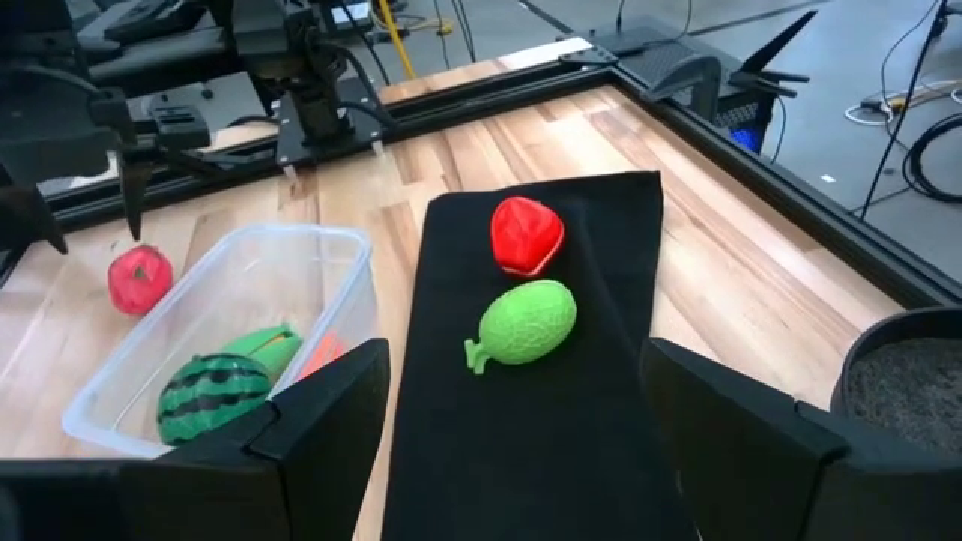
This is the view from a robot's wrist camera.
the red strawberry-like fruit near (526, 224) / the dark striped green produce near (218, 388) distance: 231 millimetres
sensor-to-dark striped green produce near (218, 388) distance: 260 millimetres
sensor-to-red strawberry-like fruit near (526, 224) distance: 373 millimetres
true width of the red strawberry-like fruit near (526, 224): 53 millimetres
